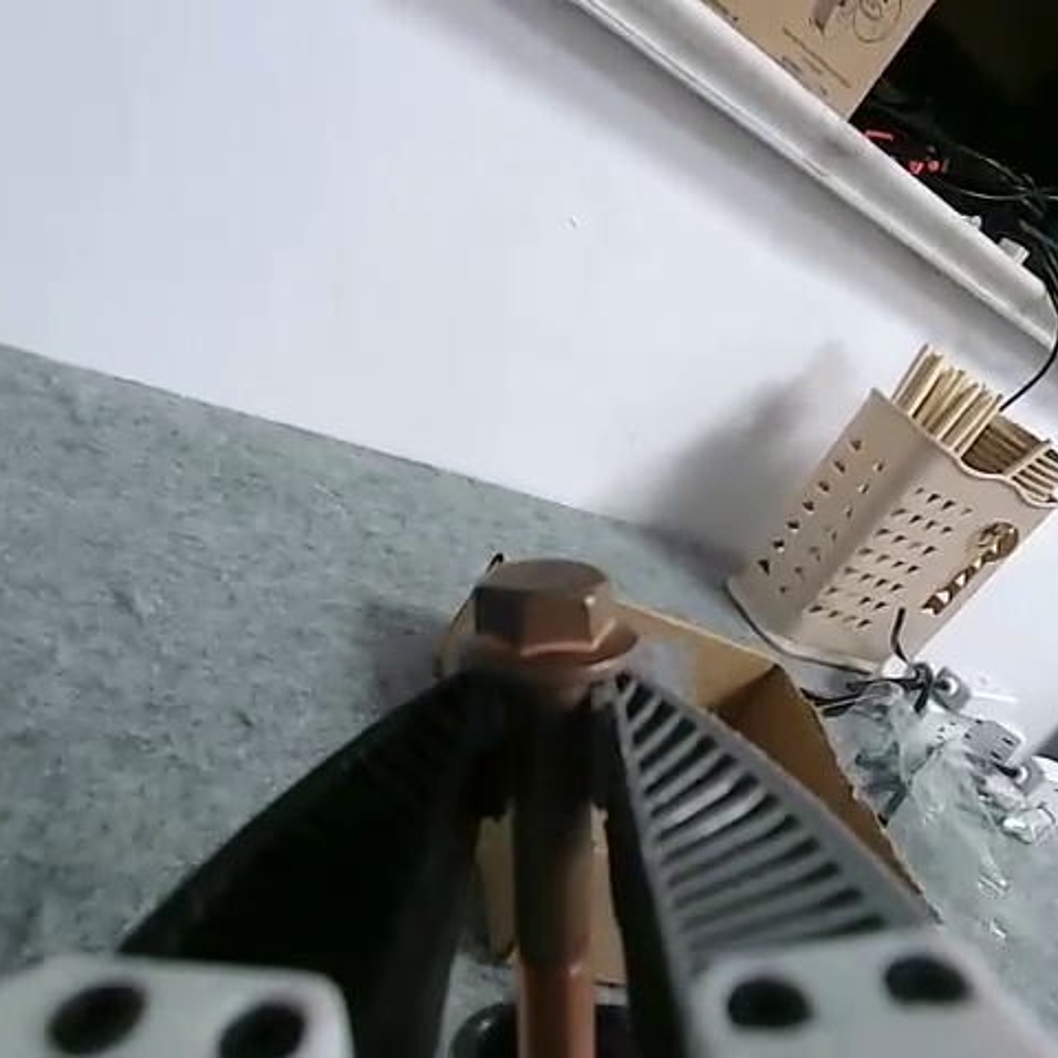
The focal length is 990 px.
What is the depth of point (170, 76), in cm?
39.0
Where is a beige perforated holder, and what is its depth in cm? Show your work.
Position in the image: (893, 527)
Edge pixels: (808, 656), (958, 457)
Apparent size = √((958 - 808)² + (656 - 457)²) = 249 px
Real size ≈ 15.9 cm
Distance from the camera = focal length · real size / apparent size = 990 · 15.9 / 249 = 63.2 cm
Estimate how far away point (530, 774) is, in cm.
11.4
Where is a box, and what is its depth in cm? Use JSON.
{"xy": [834, 45], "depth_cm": 55.8}
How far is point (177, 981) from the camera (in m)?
0.077
